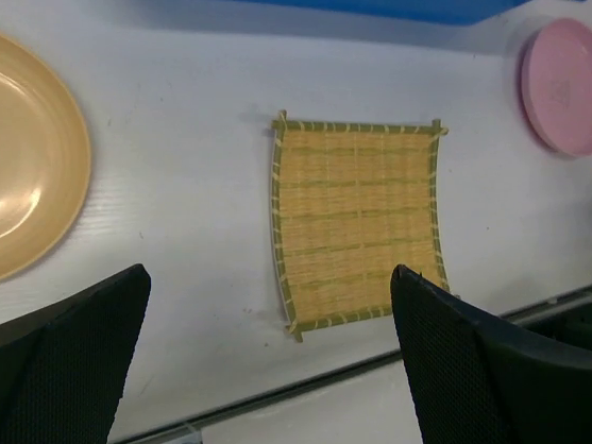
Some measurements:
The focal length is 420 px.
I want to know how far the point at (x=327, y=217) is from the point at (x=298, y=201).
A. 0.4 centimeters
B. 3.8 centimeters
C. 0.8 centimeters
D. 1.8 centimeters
B.
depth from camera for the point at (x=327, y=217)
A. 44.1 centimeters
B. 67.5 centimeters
A.
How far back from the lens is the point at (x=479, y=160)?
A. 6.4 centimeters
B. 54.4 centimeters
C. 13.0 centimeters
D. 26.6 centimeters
B.
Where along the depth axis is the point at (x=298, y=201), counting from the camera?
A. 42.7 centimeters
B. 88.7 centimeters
A.
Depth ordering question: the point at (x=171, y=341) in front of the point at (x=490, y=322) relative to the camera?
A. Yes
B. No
B.
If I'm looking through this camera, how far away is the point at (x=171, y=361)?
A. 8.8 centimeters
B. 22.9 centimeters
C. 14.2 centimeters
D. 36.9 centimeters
D.
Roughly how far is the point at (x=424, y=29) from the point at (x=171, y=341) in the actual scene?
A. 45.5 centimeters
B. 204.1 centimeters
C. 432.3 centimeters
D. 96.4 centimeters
A.
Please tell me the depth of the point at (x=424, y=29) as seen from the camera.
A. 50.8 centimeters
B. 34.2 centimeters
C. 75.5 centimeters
A.
